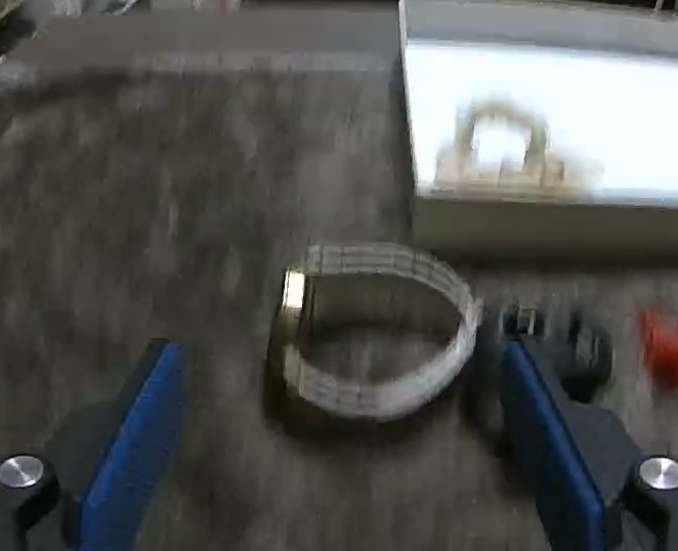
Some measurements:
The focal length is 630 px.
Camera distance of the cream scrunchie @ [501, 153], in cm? 31.6 cm
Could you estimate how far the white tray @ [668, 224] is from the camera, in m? 0.268 m
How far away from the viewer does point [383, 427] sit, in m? 0.219 m
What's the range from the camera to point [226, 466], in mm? 206 mm
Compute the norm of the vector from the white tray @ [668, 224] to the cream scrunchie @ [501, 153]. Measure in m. 0.095 m
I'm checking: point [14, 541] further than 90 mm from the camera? no
